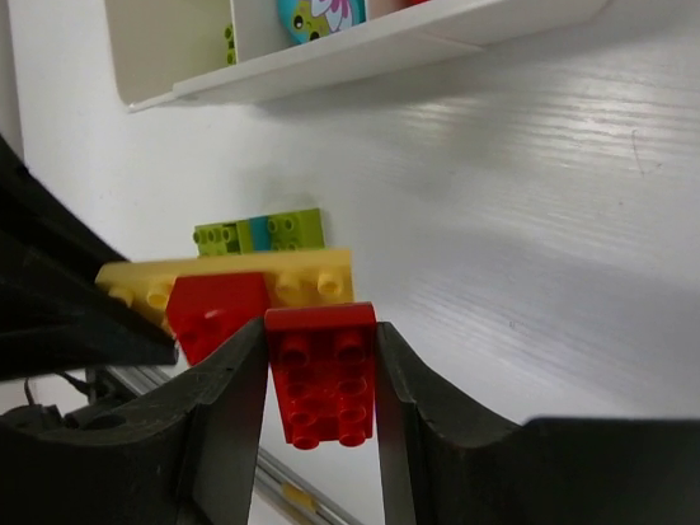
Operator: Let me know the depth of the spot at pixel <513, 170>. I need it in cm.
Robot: About 24.8 centimetres.
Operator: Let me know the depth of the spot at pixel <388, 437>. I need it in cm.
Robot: About 10.1 centimetres.
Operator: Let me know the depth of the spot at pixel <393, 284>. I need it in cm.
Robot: About 30.8 centimetres.
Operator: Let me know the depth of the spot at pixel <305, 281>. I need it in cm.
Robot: About 17.9 centimetres.
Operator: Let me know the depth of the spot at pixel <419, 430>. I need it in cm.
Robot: About 7.2 centimetres.
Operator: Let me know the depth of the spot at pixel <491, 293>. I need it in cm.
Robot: About 26.8 centimetres.
